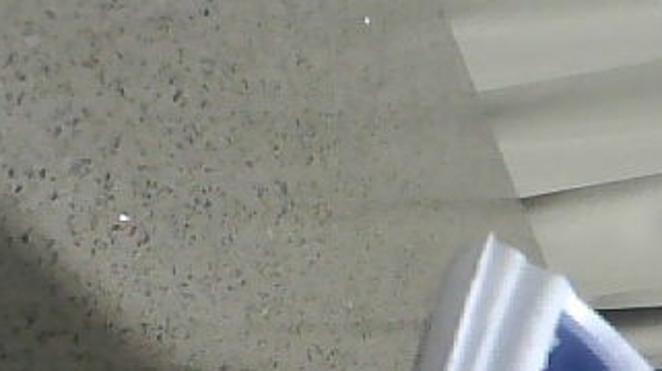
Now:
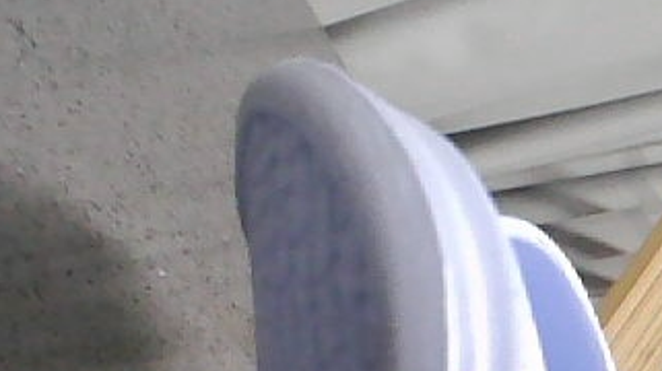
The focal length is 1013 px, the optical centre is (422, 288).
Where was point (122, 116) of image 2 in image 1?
[349, 270]
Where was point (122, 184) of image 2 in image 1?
[341, 331]
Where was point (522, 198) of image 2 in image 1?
out of view
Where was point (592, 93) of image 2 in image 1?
out of view
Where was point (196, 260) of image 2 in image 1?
out of view
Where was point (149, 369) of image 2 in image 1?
out of view
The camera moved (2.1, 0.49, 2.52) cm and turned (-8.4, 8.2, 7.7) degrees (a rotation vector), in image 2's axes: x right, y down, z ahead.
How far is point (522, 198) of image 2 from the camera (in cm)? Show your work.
In image 1: out of view, so can't triangulate
Estimated depth: about 114.5 cm
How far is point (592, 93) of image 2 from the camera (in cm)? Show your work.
In image 1: out of view, so can't triangulate
Estimated depth: about 93.0 cm
